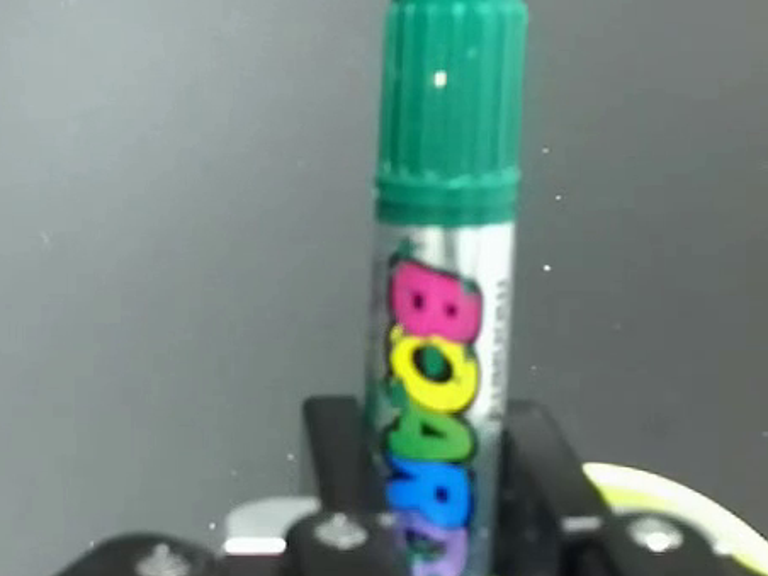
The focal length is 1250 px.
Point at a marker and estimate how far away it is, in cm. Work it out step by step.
Position in the image: (451, 235)
Opposite edges: (374, 295), (512, 302)
Size in the image = sqrt((512 - 374)**2 + (302 - 295)**2) = 138 px
Real size ~ 1.7 cm
Depth = focal length * real size / size in the image = 1250 * 1.7 / 138 = 15.4 cm
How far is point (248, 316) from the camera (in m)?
0.334
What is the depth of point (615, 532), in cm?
13.0
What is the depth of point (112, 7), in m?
0.375
